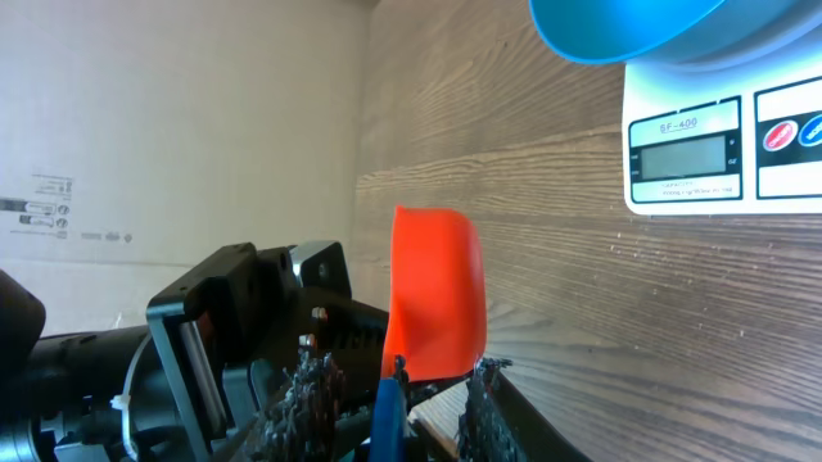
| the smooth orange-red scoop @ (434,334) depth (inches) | 5.1 |
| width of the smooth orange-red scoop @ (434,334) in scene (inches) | 1.2 |
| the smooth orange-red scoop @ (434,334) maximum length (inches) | 2.3 |
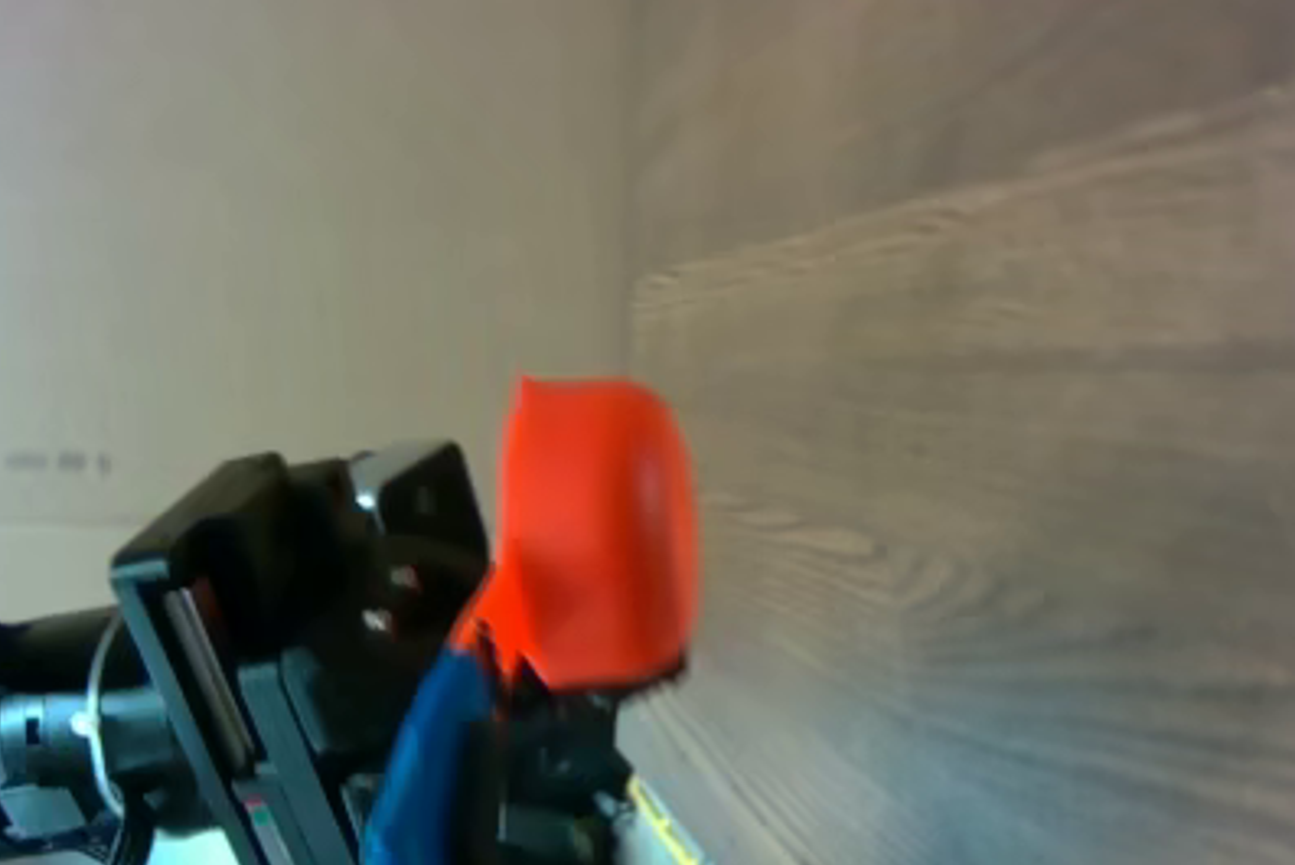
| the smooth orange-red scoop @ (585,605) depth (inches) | 7.7 |
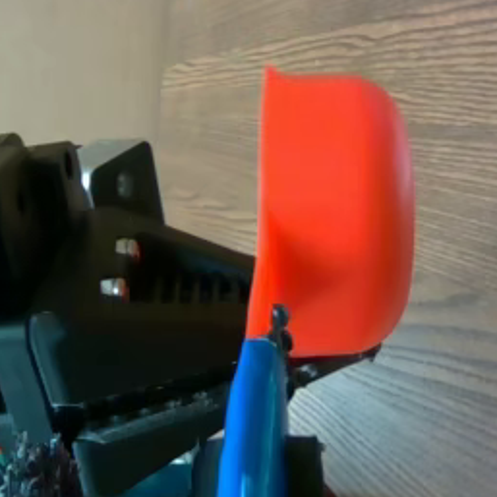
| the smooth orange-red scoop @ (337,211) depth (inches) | 4.6 |
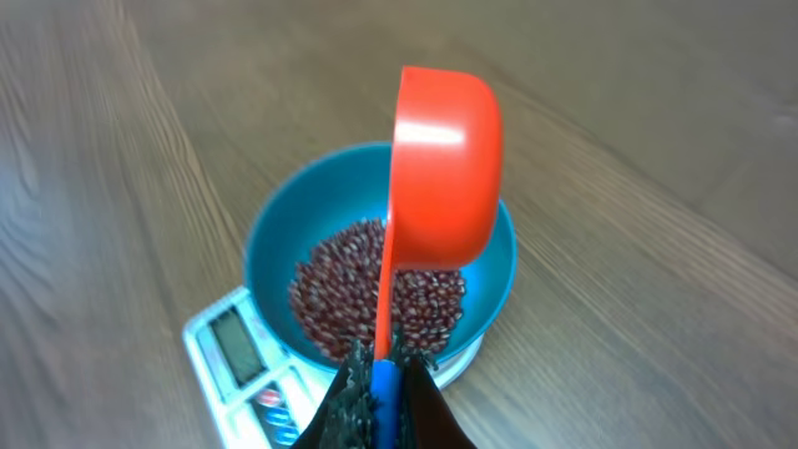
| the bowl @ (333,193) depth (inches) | 12.2 |
